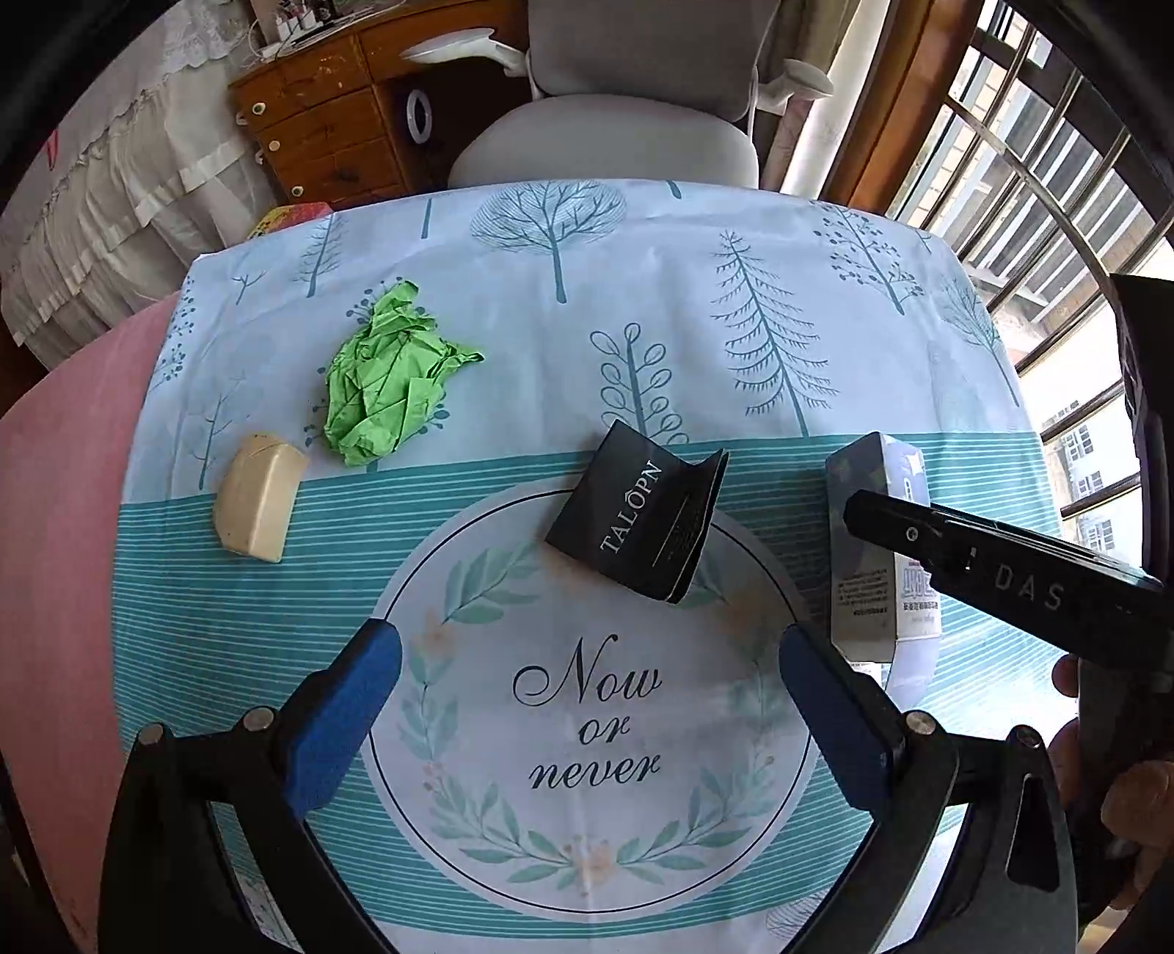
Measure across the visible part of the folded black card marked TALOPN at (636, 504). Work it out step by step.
Actual size ≈ 5.8 cm
Opposite edges: (611, 579), (658, 445)
Apparent size = √((658 − 611)² + (579 − 445)²) = 142 px
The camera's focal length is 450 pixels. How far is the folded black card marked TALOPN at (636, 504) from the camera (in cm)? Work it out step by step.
Depth = focal length × actual size ÷ apparent size = 450 × 5.8 ÷ 142 = 18.4 cm
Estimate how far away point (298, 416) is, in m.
0.202
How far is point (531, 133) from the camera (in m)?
0.565
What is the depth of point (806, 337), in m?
0.214
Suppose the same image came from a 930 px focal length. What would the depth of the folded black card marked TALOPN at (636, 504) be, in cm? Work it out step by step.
Depth = focal length × actual size ÷ apparent size = 930 × 5.8 ÷ 142 = 38.0 cm
